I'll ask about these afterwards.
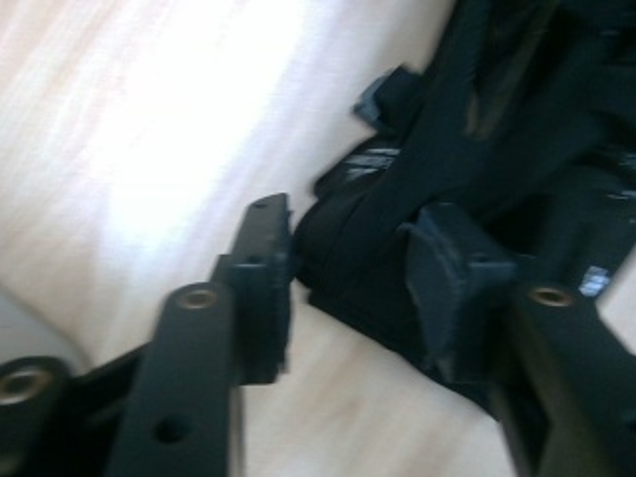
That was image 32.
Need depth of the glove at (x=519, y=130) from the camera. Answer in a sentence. The distance between the lens and the glove at (x=519, y=130) is 16.1 centimeters.
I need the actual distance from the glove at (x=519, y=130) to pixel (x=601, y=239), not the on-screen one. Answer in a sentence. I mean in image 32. The glove at (x=519, y=130) and pixel (x=601, y=239) sit about 5.0 centimeters from each other.
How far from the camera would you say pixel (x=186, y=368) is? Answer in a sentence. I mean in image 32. Seen from the camera, pixel (x=186, y=368) lies at a depth of 6.0 centimeters.
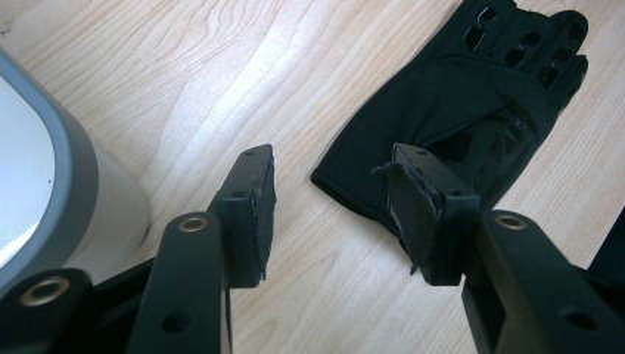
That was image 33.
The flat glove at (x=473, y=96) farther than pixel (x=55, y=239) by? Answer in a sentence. From the camera, the flat glove at (x=473, y=96) is more distant than pixel (x=55, y=239) by 11.0 centimeters.
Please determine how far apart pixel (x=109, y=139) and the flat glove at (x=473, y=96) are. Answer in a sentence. Measured in 3D, the distance from pixel (x=109, y=139) to the flat glove at (x=473, y=96) is 21.6 centimeters.
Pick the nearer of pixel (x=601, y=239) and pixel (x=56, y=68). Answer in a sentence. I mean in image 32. Comparing pixel (x=601, y=239) and pixel (x=56, y=68), the smaller distance from the camera belongs to pixel (x=601, y=239).
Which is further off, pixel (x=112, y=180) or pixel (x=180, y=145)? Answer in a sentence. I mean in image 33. When pixel (x=112, y=180) and pixel (x=180, y=145) are compared by camera distance, the farther is pixel (x=180, y=145).
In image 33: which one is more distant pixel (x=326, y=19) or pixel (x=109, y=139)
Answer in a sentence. Comparing pixel (x=326, y=19) with pixel (x=109, y=139), the object at greater depth is pixel (x=326, y=19).
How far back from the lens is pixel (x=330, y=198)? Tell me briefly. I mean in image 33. Pixel (x=330, y=198) lies at roughly 18.8 centimeters from the camera.
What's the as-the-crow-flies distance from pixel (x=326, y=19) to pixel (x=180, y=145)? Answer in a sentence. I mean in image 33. The segment joining pixel (x=326, y=19) and pixel (x=180, y=145) has a length of 12.7 centimeters.
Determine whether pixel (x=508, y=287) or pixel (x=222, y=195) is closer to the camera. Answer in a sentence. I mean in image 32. Out of pixel (x=508, y=287) and pixel (x=222, y=195), closest to the camera is pixel (x=508, y=287).
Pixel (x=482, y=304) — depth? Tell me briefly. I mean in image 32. Pixel (x=482, y=304) sits 8.2 centimeters from the camera.
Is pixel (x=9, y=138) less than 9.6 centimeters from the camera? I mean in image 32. No
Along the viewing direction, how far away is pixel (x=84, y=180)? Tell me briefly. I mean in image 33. Judging by eye, pixel (x=84, y=180) is 9.4 centimeters from the camera.
